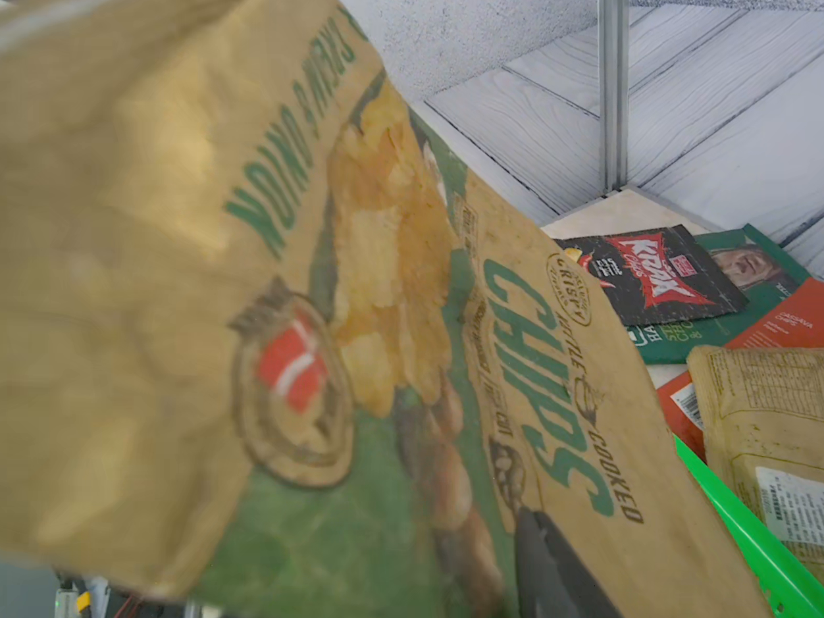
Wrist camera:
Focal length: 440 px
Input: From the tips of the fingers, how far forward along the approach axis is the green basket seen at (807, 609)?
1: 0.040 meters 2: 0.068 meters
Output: 2: 0.068 meters
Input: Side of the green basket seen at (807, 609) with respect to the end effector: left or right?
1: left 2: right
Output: 2: right
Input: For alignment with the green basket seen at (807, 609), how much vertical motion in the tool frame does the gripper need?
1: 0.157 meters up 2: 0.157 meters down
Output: 2: 0.157 meters down
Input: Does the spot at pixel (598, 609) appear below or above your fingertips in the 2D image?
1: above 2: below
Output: 2: below
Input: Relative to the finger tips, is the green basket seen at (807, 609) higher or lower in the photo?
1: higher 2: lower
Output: 2: lower
